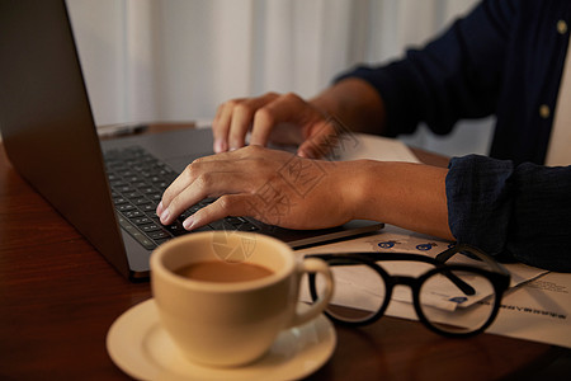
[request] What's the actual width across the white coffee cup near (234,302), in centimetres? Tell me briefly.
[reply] Best guess: 10.7 cm.
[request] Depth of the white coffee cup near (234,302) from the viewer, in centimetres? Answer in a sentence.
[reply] I'd estimate 53.8 cm.
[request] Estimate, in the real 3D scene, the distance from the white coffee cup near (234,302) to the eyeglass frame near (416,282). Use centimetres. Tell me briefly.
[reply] Looks like 15.2 cm.
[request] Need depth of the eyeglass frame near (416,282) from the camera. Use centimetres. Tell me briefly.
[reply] About 62.9 cm.
